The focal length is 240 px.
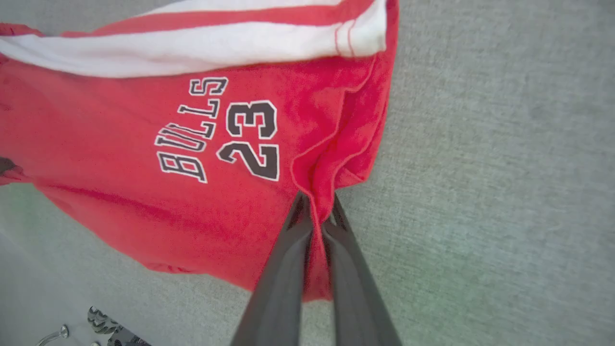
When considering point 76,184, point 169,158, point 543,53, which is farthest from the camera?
point 76,184

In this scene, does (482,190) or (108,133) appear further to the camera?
(108,133)

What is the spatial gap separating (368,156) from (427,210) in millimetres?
33

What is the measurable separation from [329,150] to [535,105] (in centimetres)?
7.9

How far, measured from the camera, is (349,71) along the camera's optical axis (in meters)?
0.098

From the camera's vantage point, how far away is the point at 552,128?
84 millimetres

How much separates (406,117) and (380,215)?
0.142ft

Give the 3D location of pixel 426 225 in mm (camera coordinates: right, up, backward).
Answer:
(49, -22, -98)

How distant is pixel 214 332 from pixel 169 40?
16.1 centimetres

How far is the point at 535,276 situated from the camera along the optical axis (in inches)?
3.39

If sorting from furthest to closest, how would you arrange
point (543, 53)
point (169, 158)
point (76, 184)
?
point (76, 184)
point (169, 158)
point (543, 53)

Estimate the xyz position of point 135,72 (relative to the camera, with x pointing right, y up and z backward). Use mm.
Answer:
(-98, 57, -132)

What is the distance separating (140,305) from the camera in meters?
0.159

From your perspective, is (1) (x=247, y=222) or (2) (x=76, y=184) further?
(2) (x=76, y=184)

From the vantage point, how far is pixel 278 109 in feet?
0.359

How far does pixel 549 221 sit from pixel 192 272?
16.7 cm

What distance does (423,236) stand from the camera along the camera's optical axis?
0.322 ft

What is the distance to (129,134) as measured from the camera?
0.137 metres

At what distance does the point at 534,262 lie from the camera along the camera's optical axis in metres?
0.086

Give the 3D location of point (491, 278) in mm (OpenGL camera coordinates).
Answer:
(72, -42, -91)

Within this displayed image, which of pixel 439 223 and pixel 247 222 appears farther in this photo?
pixel 247 222

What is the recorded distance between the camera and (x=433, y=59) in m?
0.097

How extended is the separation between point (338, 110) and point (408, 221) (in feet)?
0.180
